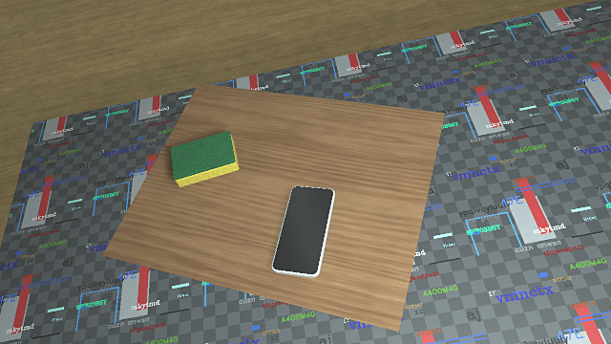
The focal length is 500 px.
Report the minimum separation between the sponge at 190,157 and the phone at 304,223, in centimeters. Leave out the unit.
10
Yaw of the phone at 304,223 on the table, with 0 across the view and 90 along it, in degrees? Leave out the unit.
78
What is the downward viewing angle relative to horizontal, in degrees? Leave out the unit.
54
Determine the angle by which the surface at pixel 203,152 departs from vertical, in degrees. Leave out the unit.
90
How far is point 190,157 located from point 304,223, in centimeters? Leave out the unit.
23
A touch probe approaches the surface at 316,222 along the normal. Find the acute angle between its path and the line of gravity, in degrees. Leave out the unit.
0
